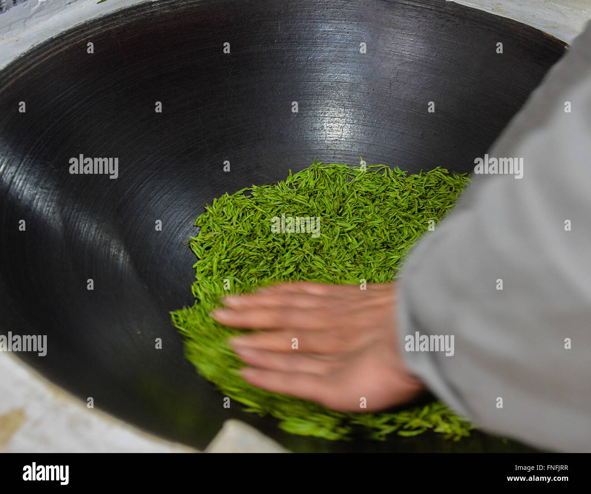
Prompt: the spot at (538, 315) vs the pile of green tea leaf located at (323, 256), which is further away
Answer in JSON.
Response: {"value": "pile of green tea leaf located at (323, 256)"}

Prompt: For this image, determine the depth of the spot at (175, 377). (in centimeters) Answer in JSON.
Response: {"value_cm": 49.7}

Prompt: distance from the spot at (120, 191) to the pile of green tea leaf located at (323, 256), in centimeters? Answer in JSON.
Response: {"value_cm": 17.0}

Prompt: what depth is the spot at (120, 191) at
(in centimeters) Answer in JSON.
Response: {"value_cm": 58.9}

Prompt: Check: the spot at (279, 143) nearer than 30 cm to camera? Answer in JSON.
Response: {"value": false}

